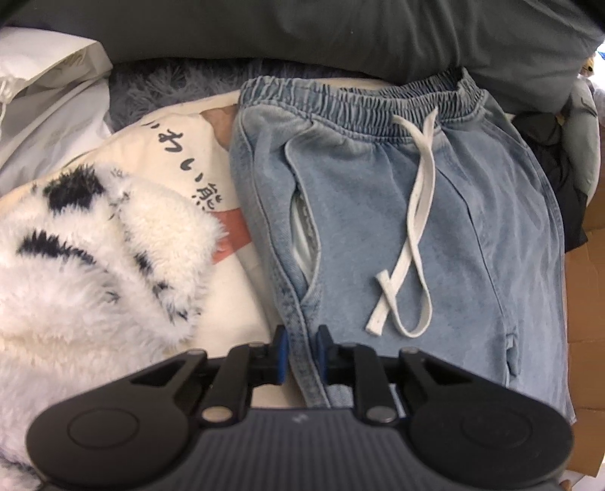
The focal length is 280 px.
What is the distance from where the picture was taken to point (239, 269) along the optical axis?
0.20m

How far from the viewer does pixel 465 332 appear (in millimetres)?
259

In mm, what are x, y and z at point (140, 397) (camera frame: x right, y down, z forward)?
(-44, 38, 60)

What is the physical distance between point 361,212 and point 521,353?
0.34m

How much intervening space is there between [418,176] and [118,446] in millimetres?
291

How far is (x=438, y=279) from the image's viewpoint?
0.25 meters

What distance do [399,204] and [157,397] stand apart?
249 millimetres

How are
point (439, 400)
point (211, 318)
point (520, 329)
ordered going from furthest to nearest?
point (520, 329) → point (211, 318) → point (439, 400)

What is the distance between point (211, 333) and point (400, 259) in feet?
0.56

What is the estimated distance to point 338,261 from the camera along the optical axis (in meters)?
0.23

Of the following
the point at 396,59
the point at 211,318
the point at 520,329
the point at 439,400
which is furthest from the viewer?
the point at 520,329

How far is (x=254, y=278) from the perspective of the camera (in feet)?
0.64

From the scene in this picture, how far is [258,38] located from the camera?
0.19 metres

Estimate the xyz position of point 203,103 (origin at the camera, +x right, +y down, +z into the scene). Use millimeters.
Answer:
(-92, -145, 219)

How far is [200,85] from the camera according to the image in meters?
0.23

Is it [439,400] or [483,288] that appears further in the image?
[483,288]

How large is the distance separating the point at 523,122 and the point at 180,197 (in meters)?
0.50

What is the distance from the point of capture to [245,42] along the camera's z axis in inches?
7.63

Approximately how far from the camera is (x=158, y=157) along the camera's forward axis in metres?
0.18

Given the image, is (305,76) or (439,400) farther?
(305,76)

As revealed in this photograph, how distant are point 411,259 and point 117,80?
33.7 centimetres

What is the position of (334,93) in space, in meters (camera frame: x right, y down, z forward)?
(0.028, -0.146, 0.214)

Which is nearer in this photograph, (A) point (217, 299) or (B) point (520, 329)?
(A) point (217, 299)
